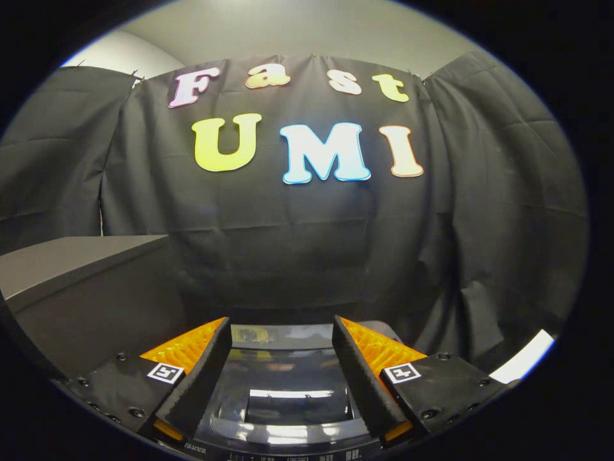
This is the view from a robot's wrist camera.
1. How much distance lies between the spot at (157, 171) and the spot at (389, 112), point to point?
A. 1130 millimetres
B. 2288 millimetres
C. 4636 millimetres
A. 1130 millimetres
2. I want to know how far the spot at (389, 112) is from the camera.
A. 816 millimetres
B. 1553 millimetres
A. 816 millimetres
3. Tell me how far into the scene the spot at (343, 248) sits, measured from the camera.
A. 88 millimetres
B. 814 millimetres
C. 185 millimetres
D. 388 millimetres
B. 814 millimetres
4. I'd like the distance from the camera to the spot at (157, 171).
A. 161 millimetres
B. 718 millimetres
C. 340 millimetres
B. 718 millimetres
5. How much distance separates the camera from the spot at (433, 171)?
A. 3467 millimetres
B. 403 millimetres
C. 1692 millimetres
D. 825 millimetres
D. 825 millimetres
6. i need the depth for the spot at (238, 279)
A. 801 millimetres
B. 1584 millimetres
A. 801 millimetres
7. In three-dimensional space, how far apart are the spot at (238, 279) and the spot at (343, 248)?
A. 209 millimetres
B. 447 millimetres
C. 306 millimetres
B. 447 millimetres
